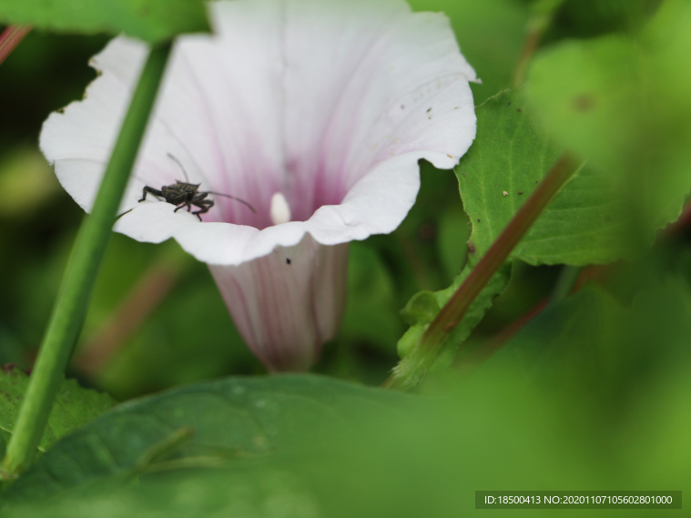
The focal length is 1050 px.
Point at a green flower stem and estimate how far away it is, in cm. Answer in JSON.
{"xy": [80, 274], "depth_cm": 10.4}
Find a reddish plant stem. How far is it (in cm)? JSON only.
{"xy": [492, 261], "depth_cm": 12.0}
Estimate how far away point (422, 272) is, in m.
0.18
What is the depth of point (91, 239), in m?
0.10
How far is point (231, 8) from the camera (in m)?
0.17
